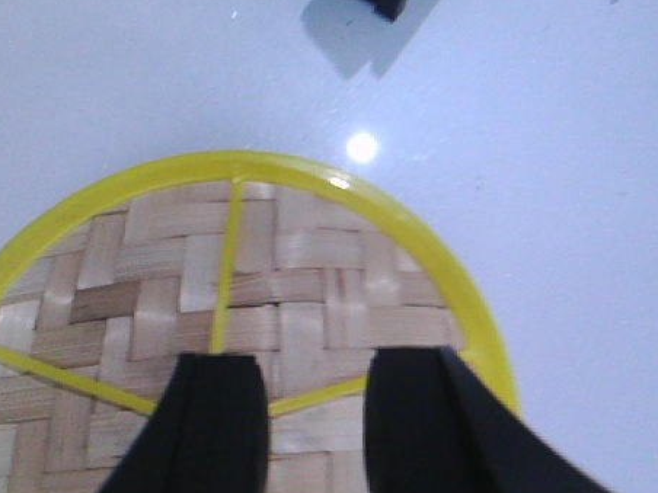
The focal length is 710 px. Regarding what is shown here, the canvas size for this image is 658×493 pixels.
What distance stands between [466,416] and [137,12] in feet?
1.401

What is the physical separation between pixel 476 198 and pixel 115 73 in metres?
0.237

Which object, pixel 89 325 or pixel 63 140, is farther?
pixel 63 140

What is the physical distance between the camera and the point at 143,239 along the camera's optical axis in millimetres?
264

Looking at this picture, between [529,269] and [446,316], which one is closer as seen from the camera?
[446,316]

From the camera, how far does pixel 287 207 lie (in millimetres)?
290

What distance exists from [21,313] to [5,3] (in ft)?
0.930

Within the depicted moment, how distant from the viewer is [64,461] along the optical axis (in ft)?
0.778

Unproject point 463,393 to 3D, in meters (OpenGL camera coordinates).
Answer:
(0.018, -0.020, -0.099)

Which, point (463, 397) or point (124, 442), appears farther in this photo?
point (124, 442)

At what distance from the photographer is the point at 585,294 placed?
0.421 meters

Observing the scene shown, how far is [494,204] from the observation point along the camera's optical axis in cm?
43.4

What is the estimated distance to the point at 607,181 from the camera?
0.443 metres

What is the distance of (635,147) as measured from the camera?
45.2 cm

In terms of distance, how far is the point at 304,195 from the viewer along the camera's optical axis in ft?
0.974

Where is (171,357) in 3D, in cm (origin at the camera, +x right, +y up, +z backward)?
(-5.4, -3.8, -24.7)

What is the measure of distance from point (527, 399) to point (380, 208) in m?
0.173

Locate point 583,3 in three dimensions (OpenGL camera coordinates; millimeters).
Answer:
(170, 163, -481)

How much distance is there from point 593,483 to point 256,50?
0.411m

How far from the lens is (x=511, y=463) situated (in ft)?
0.269

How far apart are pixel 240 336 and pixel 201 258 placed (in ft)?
0.113

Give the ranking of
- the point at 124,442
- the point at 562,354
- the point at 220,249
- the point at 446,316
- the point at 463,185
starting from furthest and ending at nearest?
the point at 463,185, the point at 562,354, the point at 446,316, the point at 220,249, the point at 124,442

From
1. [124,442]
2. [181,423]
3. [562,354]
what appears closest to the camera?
[181,423]
